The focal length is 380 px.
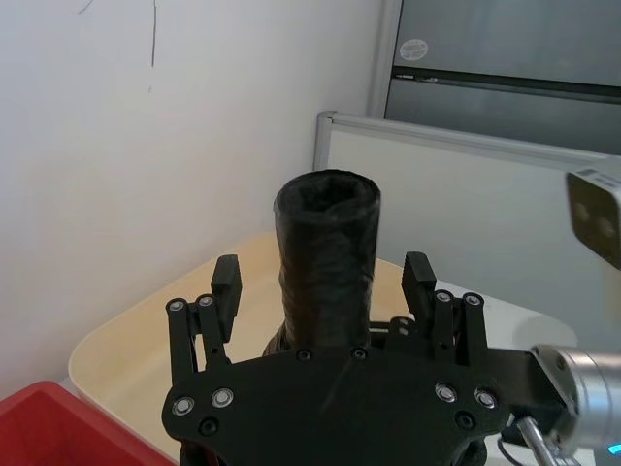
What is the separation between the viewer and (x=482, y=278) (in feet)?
2.43

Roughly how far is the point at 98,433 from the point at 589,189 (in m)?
0.36

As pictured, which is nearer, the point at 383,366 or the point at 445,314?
the point at 383,366

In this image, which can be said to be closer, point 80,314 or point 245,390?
point 245,390

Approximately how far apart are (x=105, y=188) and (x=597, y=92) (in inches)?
32.63

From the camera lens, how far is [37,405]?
1.034ft

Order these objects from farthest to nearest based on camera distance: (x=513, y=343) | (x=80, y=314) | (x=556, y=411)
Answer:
(x=513, y=343), (x=80, y=314), (x=556, y=411)

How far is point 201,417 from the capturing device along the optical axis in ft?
0.34

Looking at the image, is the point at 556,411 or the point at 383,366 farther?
the point at 556,411

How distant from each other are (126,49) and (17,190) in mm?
169

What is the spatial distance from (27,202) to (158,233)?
0.17m

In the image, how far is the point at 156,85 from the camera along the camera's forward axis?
418 mm

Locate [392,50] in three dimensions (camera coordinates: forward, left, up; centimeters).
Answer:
(83.1, -18.2, 40.2)

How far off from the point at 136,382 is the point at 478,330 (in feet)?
1.28

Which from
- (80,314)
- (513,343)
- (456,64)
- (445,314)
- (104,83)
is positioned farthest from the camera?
(456,64)

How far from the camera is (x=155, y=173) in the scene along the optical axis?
0.46m

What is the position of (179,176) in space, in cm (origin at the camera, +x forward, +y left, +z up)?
(49.5, 16.8, 7.6)

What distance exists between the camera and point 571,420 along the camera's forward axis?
7.96 inches

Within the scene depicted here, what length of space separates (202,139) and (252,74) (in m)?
0.13

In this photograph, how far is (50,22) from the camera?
12.20 inches

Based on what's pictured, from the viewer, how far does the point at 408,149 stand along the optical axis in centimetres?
70.8

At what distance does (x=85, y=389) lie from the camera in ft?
1.17

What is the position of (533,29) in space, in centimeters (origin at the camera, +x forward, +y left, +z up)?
(69.8, -41.3, 37.8)
